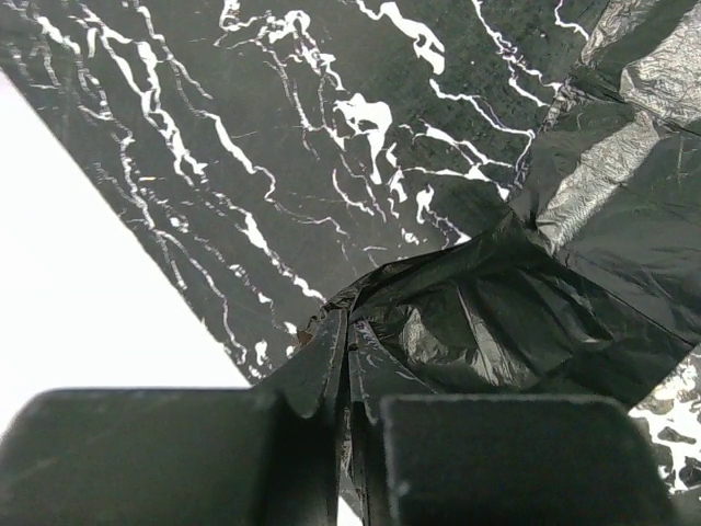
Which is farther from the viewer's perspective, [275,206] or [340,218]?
[275,206]

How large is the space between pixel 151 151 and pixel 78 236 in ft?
0.414

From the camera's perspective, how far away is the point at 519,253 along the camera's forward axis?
236 mm

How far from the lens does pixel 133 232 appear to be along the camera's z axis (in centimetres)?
39.3

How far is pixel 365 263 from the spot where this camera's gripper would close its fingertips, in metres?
0.149

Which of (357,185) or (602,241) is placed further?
(357,185)

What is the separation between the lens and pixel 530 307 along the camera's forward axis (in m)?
0.238

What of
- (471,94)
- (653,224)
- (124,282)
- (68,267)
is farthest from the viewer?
(124,282)

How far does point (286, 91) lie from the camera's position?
0.287 meters

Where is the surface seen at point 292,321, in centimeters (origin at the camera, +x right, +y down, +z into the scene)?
(-4.7, 4.3, 33.9)

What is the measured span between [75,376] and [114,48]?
0.265 m

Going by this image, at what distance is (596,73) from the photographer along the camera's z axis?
20.9 centimetres

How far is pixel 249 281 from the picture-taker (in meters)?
0.347

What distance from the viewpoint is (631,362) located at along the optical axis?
226 millimetres

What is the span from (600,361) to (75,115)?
0.458 metres

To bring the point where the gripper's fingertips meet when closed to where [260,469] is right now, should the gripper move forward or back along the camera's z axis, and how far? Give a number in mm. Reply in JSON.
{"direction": "back", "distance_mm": 116}

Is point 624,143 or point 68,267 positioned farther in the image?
point 68,267

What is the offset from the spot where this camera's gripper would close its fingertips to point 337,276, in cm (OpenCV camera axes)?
(-0.8, -1.2, 16.0)

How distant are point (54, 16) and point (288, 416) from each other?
18.39 inches

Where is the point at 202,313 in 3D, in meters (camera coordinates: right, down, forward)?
(-0.134, 0.042, 0.382)

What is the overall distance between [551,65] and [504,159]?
0.051m

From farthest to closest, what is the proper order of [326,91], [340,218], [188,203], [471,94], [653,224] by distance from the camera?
1. [188,203]
2. [340,218]
3. [326,91]
4. [471,94]
5. [653,224]

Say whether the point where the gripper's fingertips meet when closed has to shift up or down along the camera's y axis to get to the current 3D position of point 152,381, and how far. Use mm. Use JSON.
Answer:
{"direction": "down", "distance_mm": 81}

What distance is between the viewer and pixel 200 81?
315mm

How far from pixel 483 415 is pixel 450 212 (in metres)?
0.238

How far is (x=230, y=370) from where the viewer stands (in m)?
0.386

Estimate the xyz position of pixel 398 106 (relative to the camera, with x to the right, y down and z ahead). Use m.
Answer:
(0.028, -0.097, 0.258)
